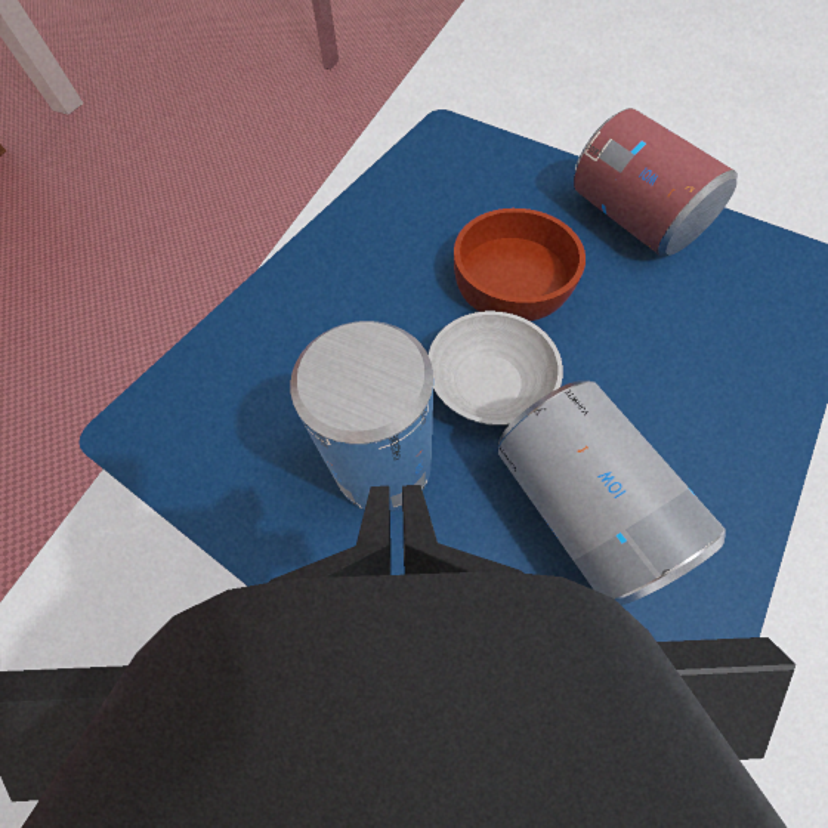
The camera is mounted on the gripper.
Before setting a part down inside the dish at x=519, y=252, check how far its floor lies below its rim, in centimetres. 2.5 centimeters
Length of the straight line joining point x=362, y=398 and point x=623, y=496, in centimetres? 13.9 centimeters
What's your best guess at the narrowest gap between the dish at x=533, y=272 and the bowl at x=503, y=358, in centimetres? 1.0 centimeters
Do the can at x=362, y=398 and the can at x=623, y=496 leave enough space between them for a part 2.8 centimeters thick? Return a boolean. True
